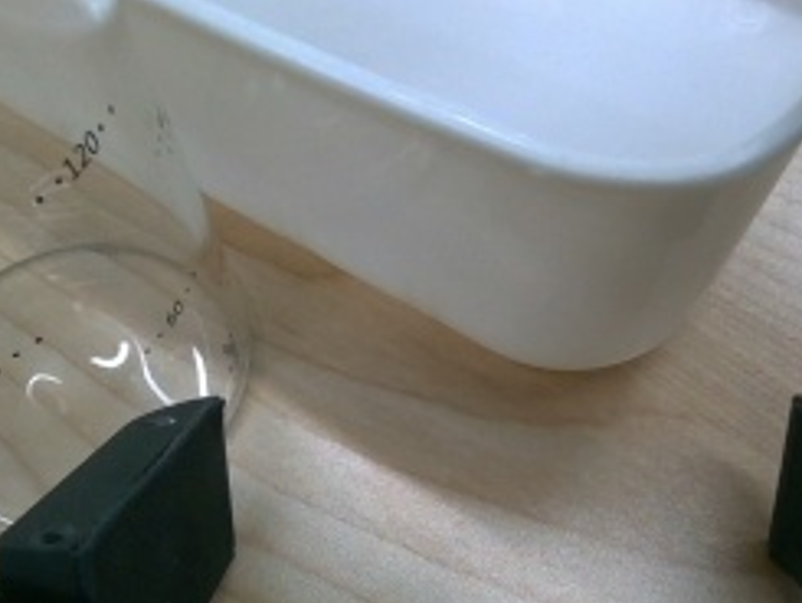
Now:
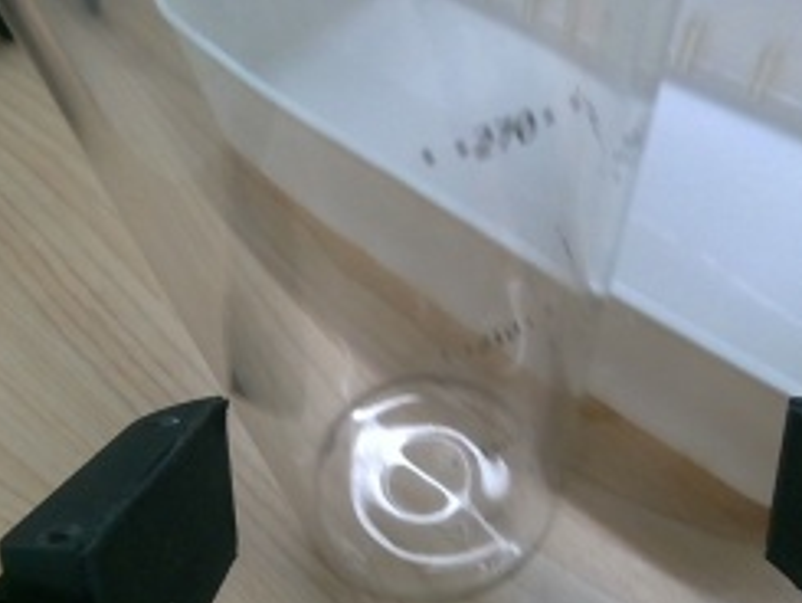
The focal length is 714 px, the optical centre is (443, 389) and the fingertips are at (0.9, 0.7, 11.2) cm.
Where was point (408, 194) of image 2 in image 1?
out of view
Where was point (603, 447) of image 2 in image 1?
[322, 314]
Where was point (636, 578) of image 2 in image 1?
[354, 482]
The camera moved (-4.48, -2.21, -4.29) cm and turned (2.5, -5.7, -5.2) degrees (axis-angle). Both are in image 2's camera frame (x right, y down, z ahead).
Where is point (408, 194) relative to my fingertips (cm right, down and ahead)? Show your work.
Match in image 1: out of view, so can't triangulate
Depth by eye ≈ 12.3 cm
Right of the camera = (x - centre x) * depth / focal length = (408 - 443) * 12.3 / 714 = -0.6 cm
Down from the camera = (y - centre y) * depth / focal length = (194 - 389) * 12.3 / 714 = -3.4 cm
From the fingertips = (right, down, depth) - fingertips = (-0.6, -3.4, 12.3) - (0.9, 0.7, 11.2) = (-1.5, -4.1, 1.1) cm
Between the fingers? no
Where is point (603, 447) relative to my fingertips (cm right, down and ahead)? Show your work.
Match in image 1: (322, 314)
Lens distortion: small
With the camera's turn undone = (322, 314) rotated by (-2.5, 5.7, 5.2) degrees = (400, 339)
Shift in x = 400 - 603 = -203 px
Pixels from centre = 400 - 443 = -43 px
Depth = (focal length * move right - pixels from centre * move ahead) / shift = (714 * (-4.48) - (-43) * (-4.29)) / (-203) = (-3198.72 - 184.47) / (-203) = -3383.19 / (-203) = 16.7 cm
Right of the camera = (x - centre x) * depth / focal length = (603 - 443) * 16.7 / 714 = 3.7 cm
Down from the camera = (y - centre y) * depth / focal length = (447 - 389) * 16.7 / 714 = 1.4 cm
From the fingertips = (right, down, depth) - fingertips = (3.7, 1.4, 16.7) - (0.9, 0.7, 11.2) = (2.8, 0.7, 5.5) cm
Between the fingers? no
